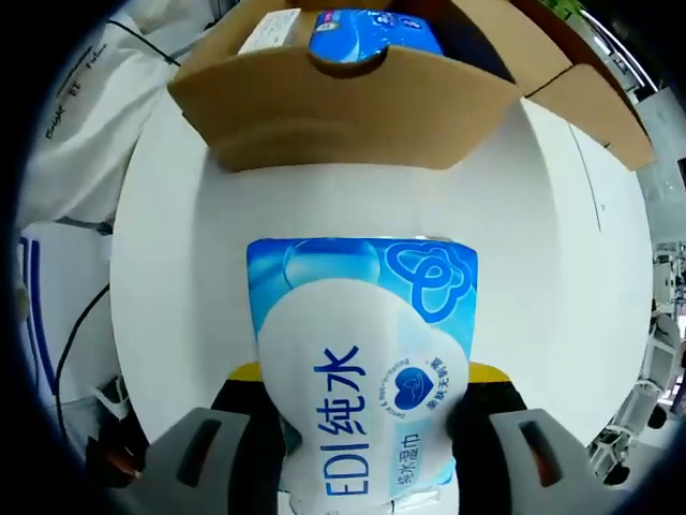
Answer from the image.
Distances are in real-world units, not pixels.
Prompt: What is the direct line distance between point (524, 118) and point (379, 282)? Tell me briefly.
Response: I get 26.8cm.

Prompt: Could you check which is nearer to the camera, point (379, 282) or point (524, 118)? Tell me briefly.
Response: Point (379, 282) is the nearer one.

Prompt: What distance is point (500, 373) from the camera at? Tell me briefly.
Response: Close to 7.5cm.

